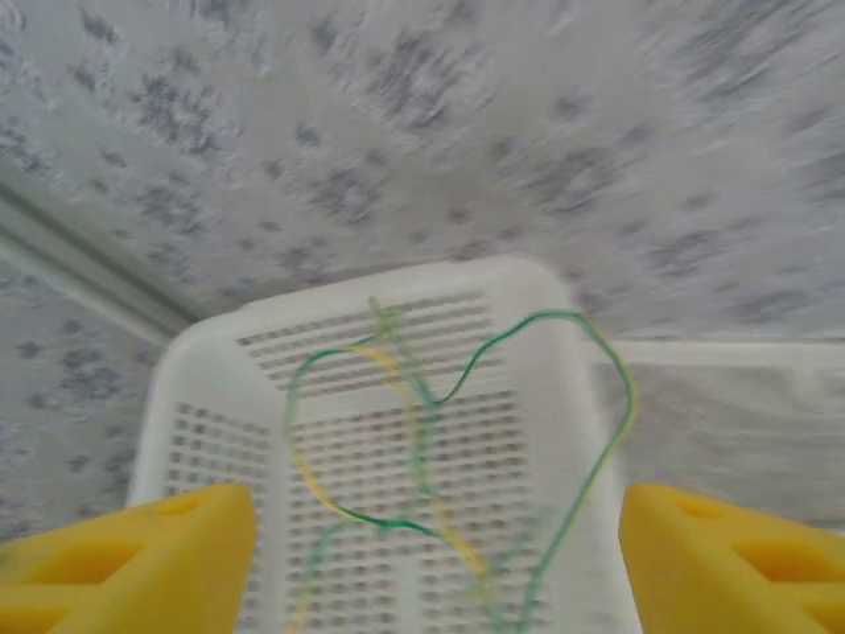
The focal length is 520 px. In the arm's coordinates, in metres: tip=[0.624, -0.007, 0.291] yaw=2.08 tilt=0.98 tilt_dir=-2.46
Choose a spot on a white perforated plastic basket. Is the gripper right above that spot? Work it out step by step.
White perforated plastic basket: pixel (518, 441)
Spot straight below the gripper: (547, 581)
Offset right in the image ≈ -0.011 m
Offset up in the image ≈ 0.087 m
Image right, in the arm's axes = (cos(yaw), sin(yaw)) = (cos(2.08), sin(2.08)) = (-0.487, 0.873)
Image up, in the arm's axes = (-sin(yaw), cos(yaw)) = (-0.873, -0.487)
Move = offset right · image right + offset up · image up = -0.011 · (-0.487, 0.873) + 0.087 · (-0.873, -0.487) = (-0.071, -0.052) m
New position = tip + move = (0.624, -0.007) + (-0.071, -0.052) = (0.553, -0.059) m
Distance to move = √((-0.071)² + (-0.052)²) = 0.088 m
Lined up (within 0.02 m)? 0.088 ≥ 0.02, so no
